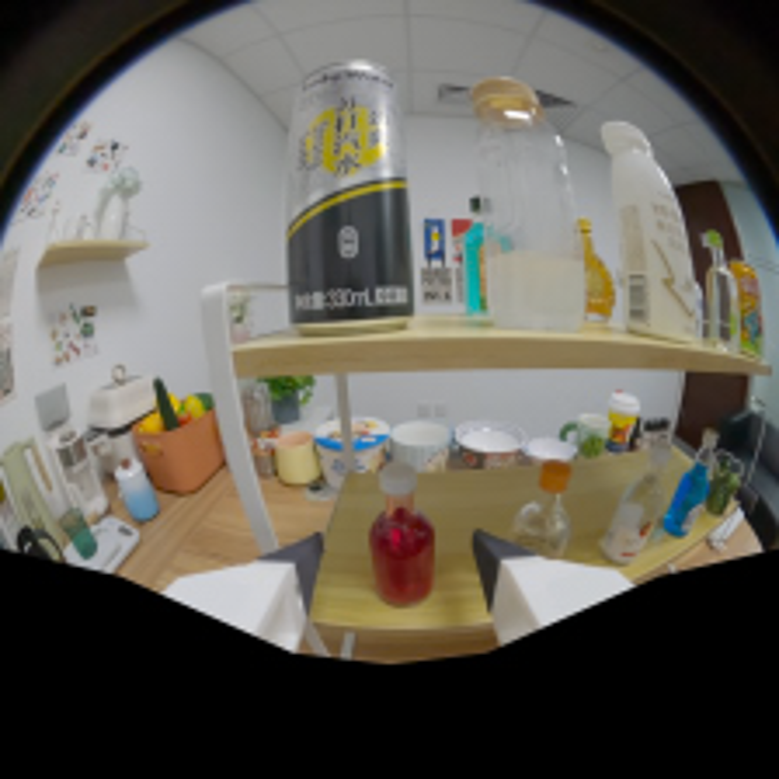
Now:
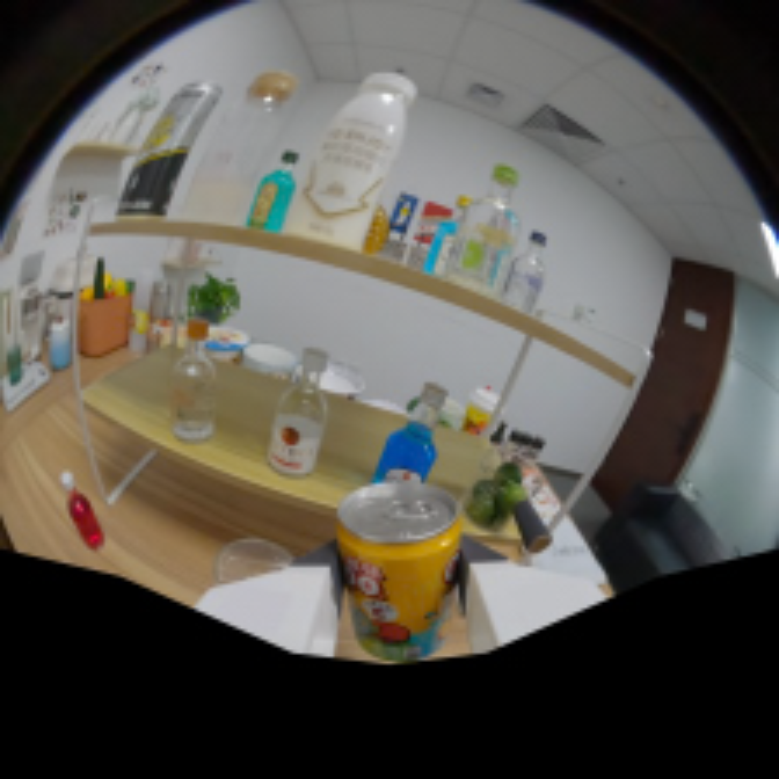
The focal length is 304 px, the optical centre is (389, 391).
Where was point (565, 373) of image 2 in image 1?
hidden
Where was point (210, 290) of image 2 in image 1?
[279, 375]
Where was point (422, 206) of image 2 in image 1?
[449, 226]
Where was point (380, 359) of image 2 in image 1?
[463, 389]
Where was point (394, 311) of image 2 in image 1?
hidden
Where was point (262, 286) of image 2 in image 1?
hidden
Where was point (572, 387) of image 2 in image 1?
hidden
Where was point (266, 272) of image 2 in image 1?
hidden
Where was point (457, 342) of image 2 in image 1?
hidden
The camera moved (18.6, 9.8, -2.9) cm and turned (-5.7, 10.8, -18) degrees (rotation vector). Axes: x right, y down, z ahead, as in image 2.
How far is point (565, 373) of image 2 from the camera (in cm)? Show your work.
Match in image 1: hidden, so can't triangulate
Estimated depth ≈ 213.9 cm
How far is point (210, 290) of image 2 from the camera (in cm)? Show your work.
Match in image 1: (279, 375)
Lens distortion: too large to triangulate
Estimated depth ≈ 118.7 cm
